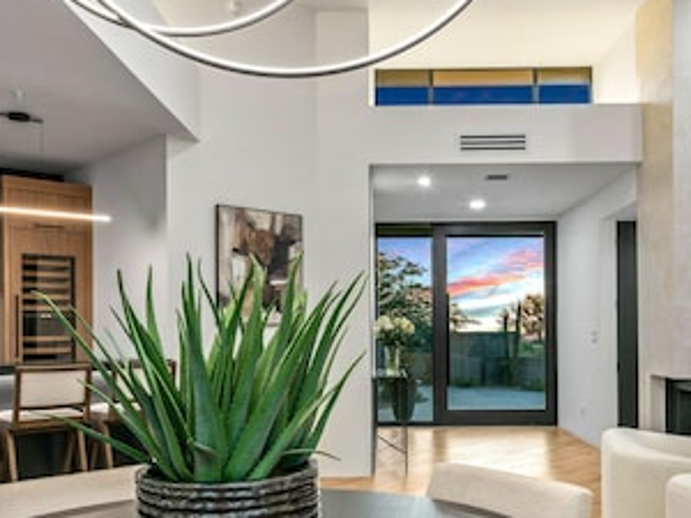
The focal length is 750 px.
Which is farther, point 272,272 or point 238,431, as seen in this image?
point 272,272

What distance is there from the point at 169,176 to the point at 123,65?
1295 millimetres

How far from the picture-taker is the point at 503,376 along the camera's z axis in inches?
339

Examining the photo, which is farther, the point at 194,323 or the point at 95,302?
the point at 95,302

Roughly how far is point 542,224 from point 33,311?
5480mm

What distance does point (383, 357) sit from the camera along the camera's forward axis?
812 cm

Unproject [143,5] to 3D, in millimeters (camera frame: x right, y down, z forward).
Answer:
(-1131, -1413, 4435)

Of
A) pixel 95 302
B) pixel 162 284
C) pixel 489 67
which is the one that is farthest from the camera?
pixel 489 67

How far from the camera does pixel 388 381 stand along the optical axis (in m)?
6.82

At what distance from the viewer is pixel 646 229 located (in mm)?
5470

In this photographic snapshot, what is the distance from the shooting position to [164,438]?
118cm

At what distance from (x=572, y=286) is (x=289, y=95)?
3.95 m

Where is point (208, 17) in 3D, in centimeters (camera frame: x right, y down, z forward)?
(-94, -166, 543)

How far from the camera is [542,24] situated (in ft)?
20.5

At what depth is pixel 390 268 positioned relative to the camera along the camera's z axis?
8780 mm

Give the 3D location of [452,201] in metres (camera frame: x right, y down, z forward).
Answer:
(1.05, -0.54, 7.30)

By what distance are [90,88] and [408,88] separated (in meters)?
3.51

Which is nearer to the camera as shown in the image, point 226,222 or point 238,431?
point 238,431

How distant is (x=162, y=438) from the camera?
3.88ft

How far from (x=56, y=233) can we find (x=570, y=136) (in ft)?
13.3

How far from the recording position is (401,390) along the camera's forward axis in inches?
263

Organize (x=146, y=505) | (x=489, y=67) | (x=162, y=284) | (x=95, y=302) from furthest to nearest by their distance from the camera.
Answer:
(x=489, y=67) > (x=95, y=302) > (x=162, y=284) > (x=146, y=505)

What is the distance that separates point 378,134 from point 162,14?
5.57ft
